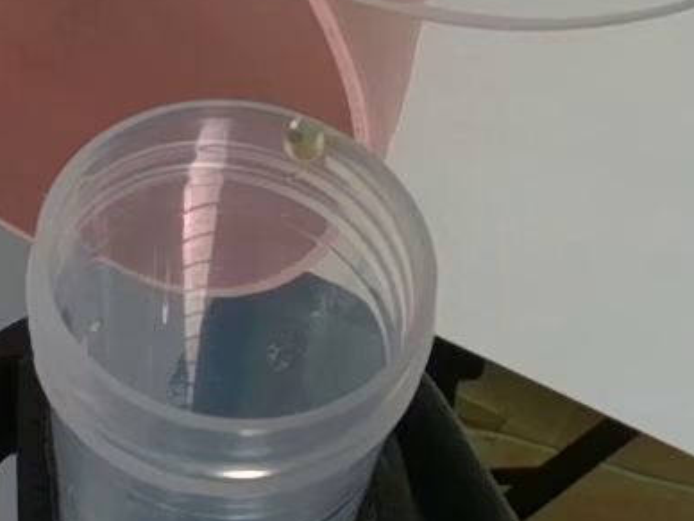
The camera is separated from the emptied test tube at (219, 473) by 96 mm.
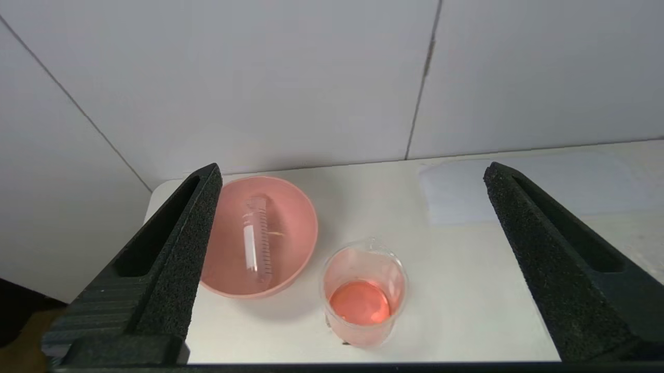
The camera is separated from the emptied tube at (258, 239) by 401 mm.
